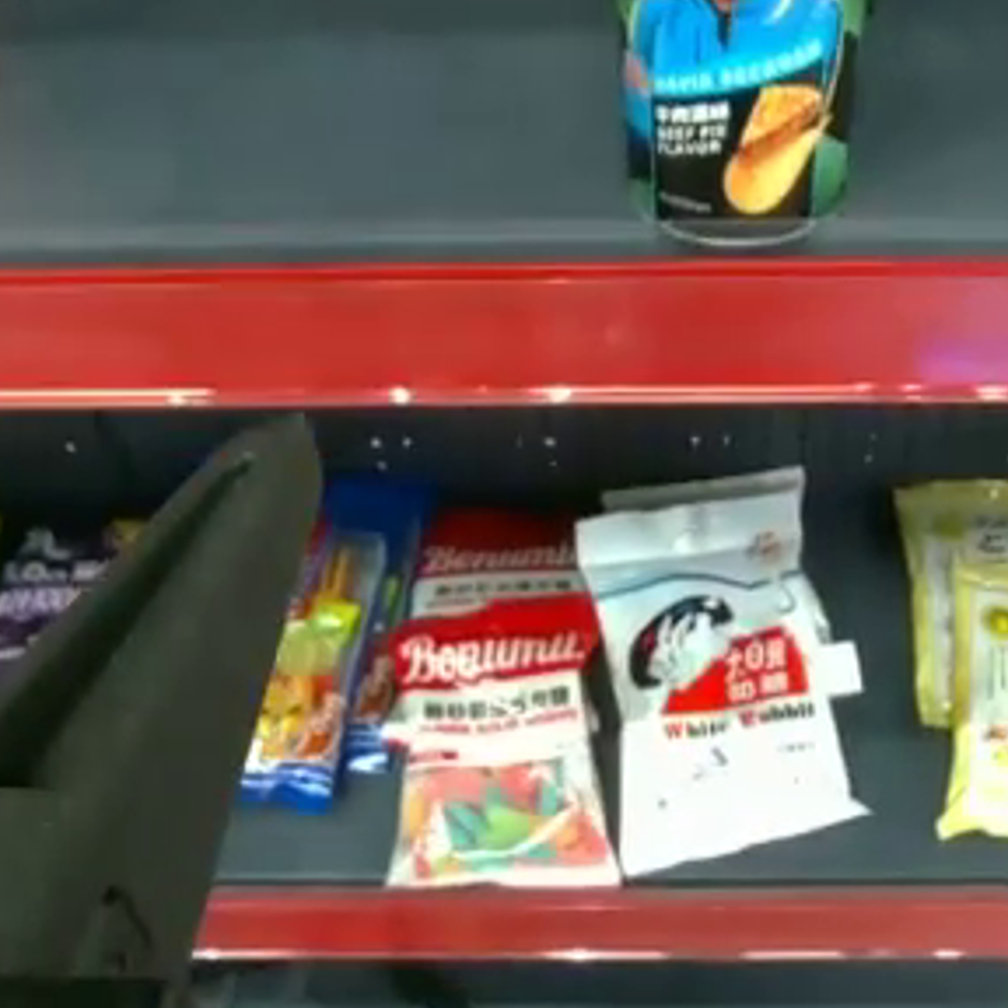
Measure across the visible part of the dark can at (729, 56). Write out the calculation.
Physical size ≈ 5.8 cm
Endpoints: (624, 56), (855, 56)
Size in pixels = 855 - 624 = 231 px
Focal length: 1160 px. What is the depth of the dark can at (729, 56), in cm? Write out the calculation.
Distance from the camera = focal length · physical size / size in pixels = 1160 · 5.8 / 231 = 29.1 cm
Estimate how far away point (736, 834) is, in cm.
62.9
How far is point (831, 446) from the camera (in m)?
0.78
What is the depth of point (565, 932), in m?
0.63
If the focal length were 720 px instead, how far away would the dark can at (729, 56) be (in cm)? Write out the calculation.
Distance from the camera = focal length · physical size / size in pixels = 720 · 5.8 / 231 = 18.1 cm
